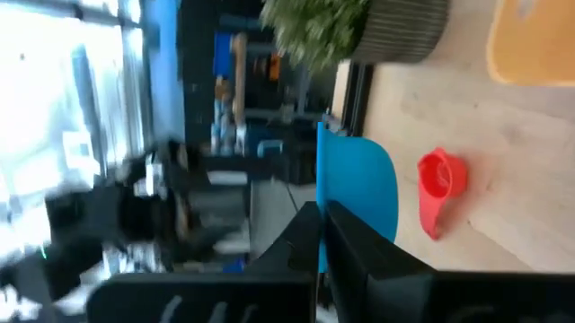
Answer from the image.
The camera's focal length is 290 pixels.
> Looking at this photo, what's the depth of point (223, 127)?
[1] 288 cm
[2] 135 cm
[1]
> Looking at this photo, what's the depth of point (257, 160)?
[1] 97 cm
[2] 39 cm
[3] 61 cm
[3]
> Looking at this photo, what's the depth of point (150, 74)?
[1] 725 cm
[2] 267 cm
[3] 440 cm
[3]
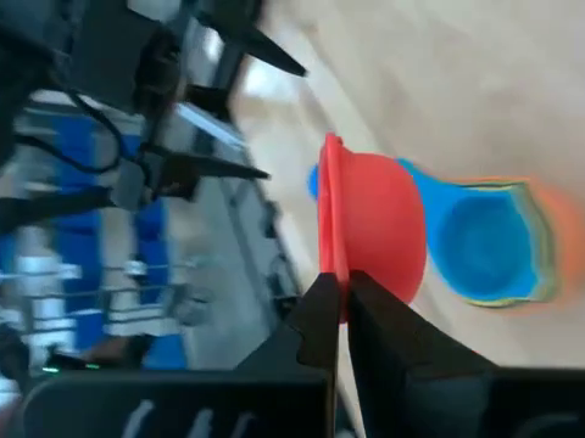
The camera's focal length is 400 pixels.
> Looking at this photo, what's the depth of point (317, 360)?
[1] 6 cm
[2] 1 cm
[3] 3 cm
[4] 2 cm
[1]
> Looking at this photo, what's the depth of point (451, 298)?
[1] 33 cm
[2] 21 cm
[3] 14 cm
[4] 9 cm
[1]
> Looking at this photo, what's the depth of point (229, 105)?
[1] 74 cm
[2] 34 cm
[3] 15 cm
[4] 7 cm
[1]
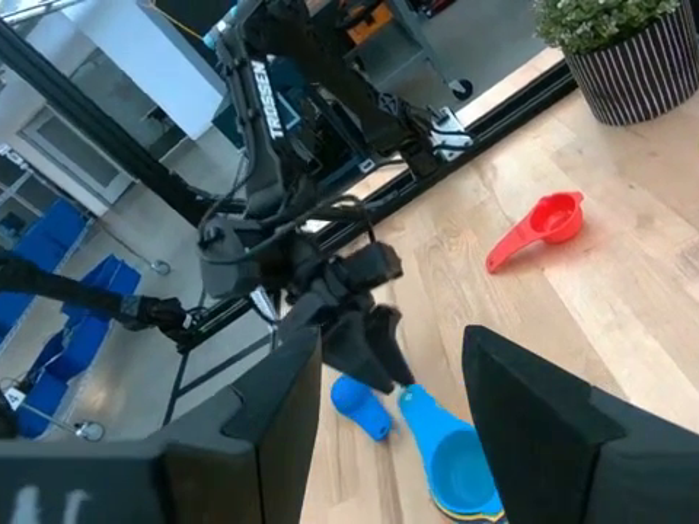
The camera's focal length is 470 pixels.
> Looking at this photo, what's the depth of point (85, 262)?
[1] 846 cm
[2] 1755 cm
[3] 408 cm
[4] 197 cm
[3]
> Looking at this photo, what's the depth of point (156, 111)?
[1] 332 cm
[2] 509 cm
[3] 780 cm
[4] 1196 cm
[2]
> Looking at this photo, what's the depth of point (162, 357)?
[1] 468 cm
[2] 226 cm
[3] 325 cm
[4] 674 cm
[3]
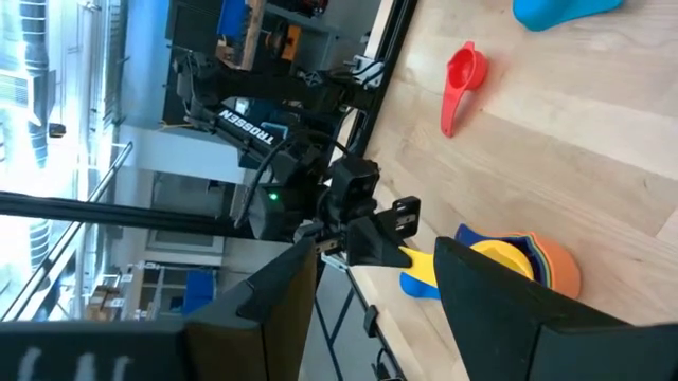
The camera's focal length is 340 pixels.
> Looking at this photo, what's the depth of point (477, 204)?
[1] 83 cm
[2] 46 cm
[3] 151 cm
[2]
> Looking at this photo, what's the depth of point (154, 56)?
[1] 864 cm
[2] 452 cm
[2]
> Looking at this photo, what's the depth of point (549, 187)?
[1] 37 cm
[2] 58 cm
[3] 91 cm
[1]
